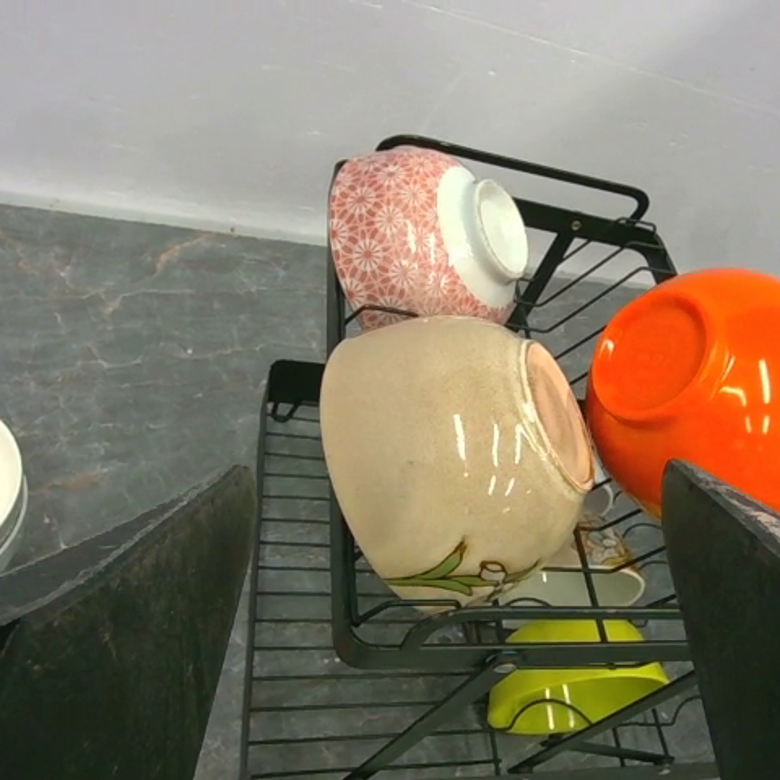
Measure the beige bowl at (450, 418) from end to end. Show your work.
Actual size ≈ 10.0 cm
Edges: (413, 321), (504, 592)
Apparent size = √((504 − 413)² + (592 − 321)²) = 286 px
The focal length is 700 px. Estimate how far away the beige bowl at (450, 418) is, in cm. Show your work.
Depth = focal length × actual size ÷ apparent size = 700 × 10.0 ÷ 286 = 24.5 cm
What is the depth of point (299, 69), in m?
0.59
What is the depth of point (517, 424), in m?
0.23
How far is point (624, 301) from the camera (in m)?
0.83
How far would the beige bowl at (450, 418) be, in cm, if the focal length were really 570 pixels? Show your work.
Depth = focal length × actual size ÷ apparent size = 570 × 10.0 ÷ 286 = 19.9 cm
